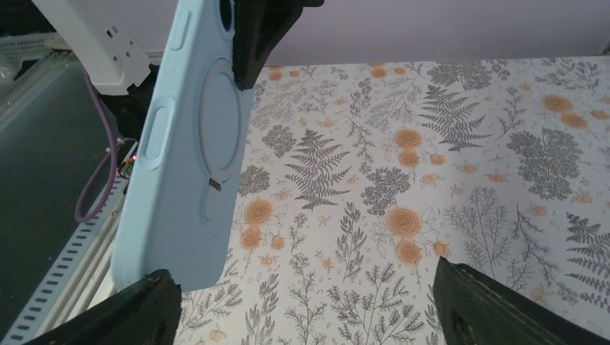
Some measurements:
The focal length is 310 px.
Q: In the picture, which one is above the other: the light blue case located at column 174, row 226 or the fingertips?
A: the light blue case located at column 174, row 226
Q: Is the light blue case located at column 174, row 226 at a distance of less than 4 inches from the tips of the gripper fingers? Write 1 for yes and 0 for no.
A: 1
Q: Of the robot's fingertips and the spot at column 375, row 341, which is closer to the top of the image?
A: the robot's fingertips
